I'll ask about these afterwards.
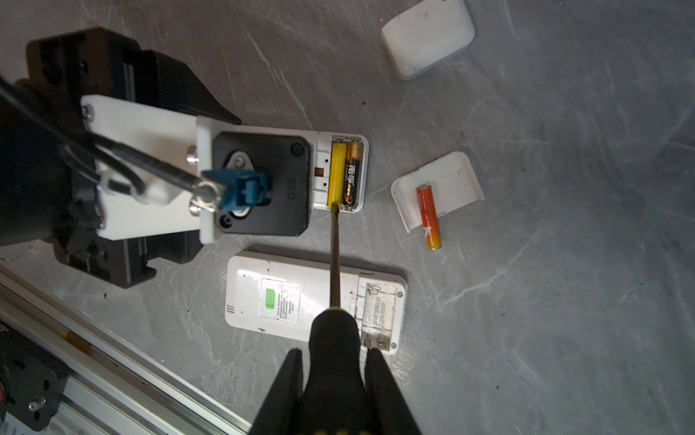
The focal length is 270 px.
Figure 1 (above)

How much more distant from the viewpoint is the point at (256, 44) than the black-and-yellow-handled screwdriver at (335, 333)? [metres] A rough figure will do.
0.11 meters

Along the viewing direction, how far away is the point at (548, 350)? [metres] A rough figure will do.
0.20 meters

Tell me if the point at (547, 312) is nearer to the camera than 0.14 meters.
No

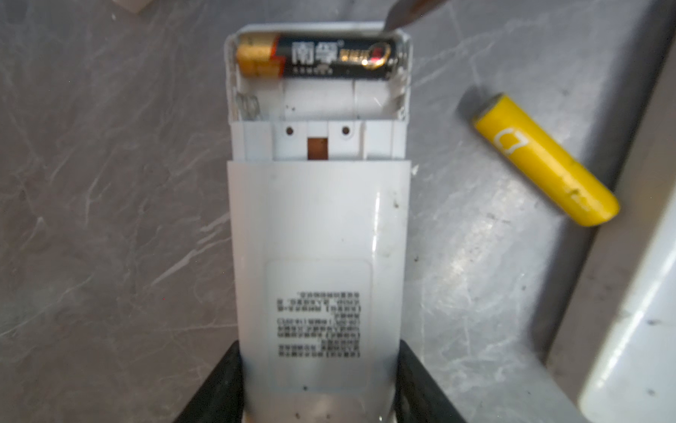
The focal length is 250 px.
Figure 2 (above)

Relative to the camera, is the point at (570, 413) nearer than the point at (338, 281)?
No

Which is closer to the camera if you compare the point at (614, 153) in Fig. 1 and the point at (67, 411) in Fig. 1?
The point at (614, 153) in Fig. 1

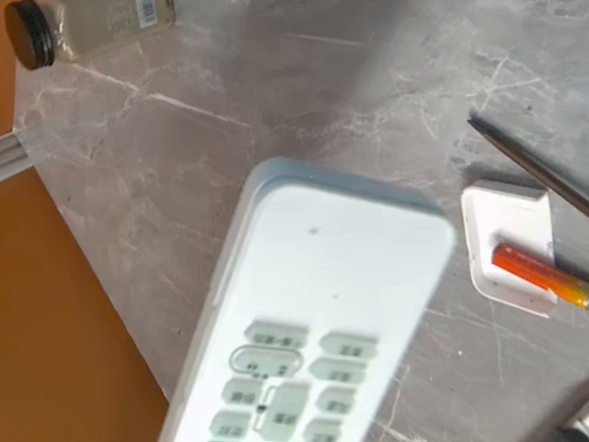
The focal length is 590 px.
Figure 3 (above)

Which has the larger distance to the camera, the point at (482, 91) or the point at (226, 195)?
The point at (226, 195)

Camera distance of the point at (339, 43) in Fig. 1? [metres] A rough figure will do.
0.19 meters

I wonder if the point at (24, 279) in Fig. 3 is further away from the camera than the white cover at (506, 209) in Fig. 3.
Yes

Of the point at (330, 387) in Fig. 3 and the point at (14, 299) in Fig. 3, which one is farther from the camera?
The point at (14, 299) in Fig. 3

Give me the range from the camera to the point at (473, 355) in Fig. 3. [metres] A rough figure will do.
0.34 meters

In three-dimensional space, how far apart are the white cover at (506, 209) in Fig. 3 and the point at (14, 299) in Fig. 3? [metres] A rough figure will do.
0.70 meters

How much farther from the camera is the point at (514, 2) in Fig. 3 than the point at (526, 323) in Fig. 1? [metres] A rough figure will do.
0.03 meters

